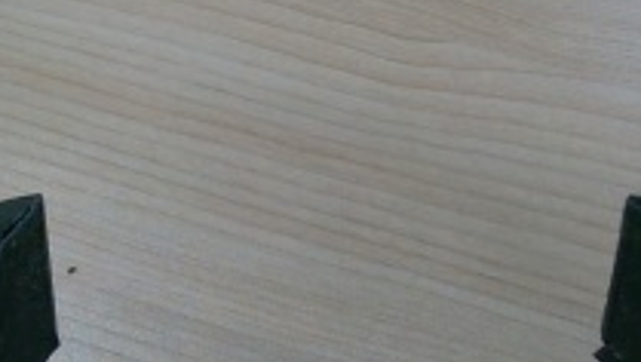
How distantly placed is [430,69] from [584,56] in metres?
0.04

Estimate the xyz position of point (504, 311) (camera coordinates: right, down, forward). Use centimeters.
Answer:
(3.8, 2.7, 14.2)

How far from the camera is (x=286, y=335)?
134 millimetres

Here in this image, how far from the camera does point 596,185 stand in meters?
0.16

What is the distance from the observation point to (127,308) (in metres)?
0.13

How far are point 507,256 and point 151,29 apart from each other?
0.364 ft

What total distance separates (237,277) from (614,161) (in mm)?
97

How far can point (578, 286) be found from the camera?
0.15 meters

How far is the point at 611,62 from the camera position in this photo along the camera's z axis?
0.19 metres

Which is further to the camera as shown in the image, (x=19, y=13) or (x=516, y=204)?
(x=19, y=13)

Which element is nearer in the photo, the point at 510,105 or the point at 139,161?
the point at 139,161

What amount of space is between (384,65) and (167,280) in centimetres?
8.4

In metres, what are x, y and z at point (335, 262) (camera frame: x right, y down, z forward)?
(0.003, 0.018, 0.145)

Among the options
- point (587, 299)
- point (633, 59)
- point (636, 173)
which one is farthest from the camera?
point (633, 59)

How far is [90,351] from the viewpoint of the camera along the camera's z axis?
0.13 metres

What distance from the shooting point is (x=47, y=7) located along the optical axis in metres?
0.18

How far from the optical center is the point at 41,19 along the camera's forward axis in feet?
0.60

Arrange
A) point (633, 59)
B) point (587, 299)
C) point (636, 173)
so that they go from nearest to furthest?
point (587, 299) → point (636, 173) → point (633, 59)

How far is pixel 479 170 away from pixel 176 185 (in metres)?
0.07

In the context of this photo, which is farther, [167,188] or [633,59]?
[633,59]

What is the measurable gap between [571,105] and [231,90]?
0.09 metres

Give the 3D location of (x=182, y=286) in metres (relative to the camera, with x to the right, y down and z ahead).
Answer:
(-0.029, 0.022, 0.138)

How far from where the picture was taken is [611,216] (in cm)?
15.9
